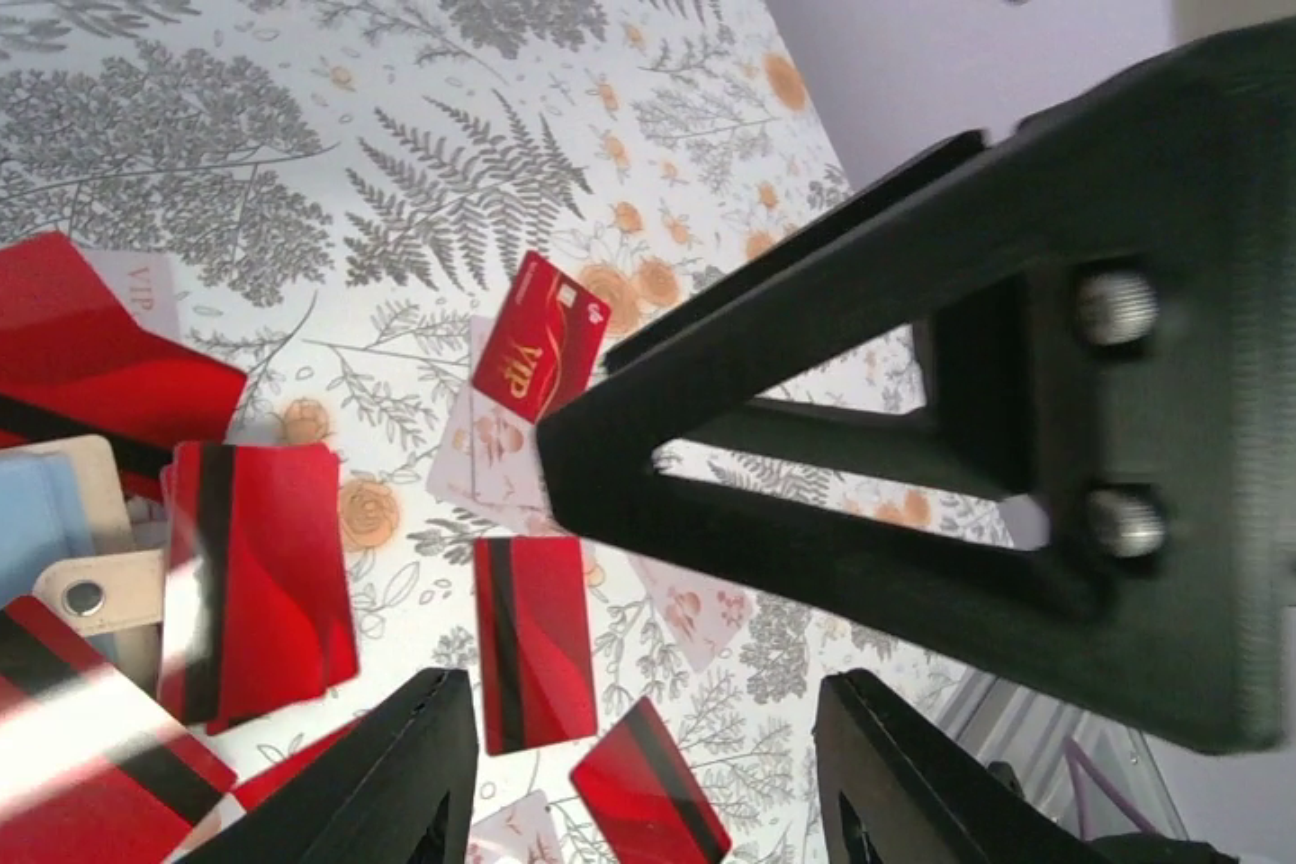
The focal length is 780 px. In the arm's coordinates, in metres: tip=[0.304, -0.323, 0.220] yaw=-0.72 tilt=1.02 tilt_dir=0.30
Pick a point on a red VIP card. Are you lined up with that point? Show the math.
Red VIP card: pixel (35, 765)
Where the gripper would land if lowered straight down: (235, 727)
Gap right in the picture ≈ -0.050 m
Gap up in the picture ≈ -0.010 m
Picture right, in the arm's axes = (cos(yaw), sin(yaw)) = (cos(-0.72), sin(-0.72)) = (0.752, -0.659)
Picture up, in the arm's axes = (-sin(yaw), cos(yaw)) = (0.659, 0.752)
Move = gap right × picture right + gap up × picture up = -0.050 × (0.752, -0.659) + (-0.010) × (0.659, 0.752) = (-0.044, 0.025) m
Target = tip + move = (0.304, -0.323) + (-0.044, 0.025) = (0.260, -0.298) m
Distance to move = √((-0.044)² + 0.025²) = 0.051 m
Lined up (within 0.02 m)? 0.051 ≥ 0.02, so no
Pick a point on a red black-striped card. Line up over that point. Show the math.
Red black-striped card: pixel (634, 782)
Where the gripper would land if lowered straight down: (235, 727)
Gap right in the picture ≈ 0.167 m
Gap up in the picture ≈ -0.021 m
Picture right, in the arm's axes = (cos(yaw), sin(yaw)) = (cos(-0.72), sin(-0.72)) = (0.752, -0.659)
Picture up, in the arm's axes = (-sin(yaw), cos(yaw)) = (0.659, 0.752)
Move = gap right × picture right + gap up × picture up = 0.167 × (0.752, -0.659) + (-0.021) × (0.659, 0.752) = (0.112, -0.126) m
Target = tip + move = (0.304, -0.323) + (0.112, -0.126) = (0.416, -0.449) m
Distance to move = √(0.112² + (-0.126)²) = 0.169 m
Lined up to begin with (within 0.02 m)? 0.169 ≥ 0.02, so no
